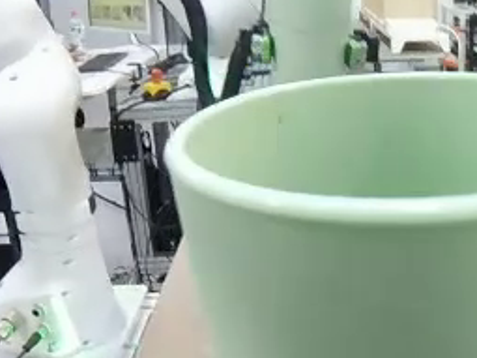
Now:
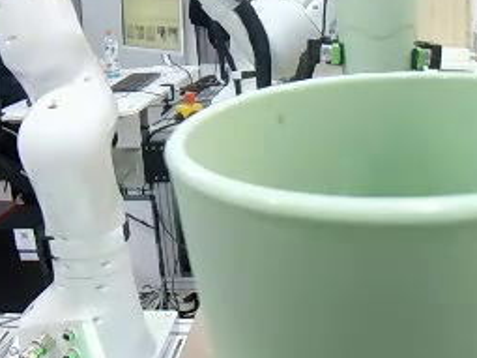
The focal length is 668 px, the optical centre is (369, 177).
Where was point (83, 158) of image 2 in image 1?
[45, 132]
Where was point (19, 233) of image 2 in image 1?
out of view
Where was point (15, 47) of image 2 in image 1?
out of view
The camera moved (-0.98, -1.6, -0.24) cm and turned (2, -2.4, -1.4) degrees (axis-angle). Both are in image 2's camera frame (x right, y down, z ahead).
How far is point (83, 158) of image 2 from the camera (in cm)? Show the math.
Match in image 1: (45, 132)
Lens distortion: too large to triangulate
Depth by eye ≈ 75.5 cm
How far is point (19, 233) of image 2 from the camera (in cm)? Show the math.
Match in image 1: out of view, so can't triangulate
Depth by eye ≈ 196.1 cm
